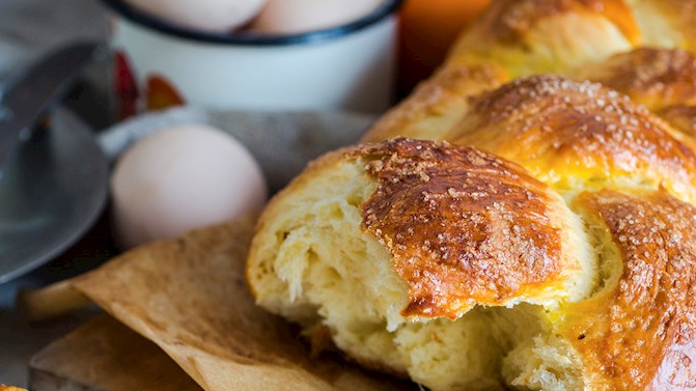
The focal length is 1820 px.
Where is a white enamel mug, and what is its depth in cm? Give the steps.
Location: (256, 57)
Endpoints: (115, 67), (393, 50)
Size in the image = √((393 - 115)² + (67 - 50)²) = 279 px
True size ≈ 8.7 cm
Distance = focal length × true size / size in the image = 1820 × 8.7 / 279 = 56.8 cm
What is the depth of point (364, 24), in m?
0.56
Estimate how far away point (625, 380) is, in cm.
40.7
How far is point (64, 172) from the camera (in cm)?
54.0
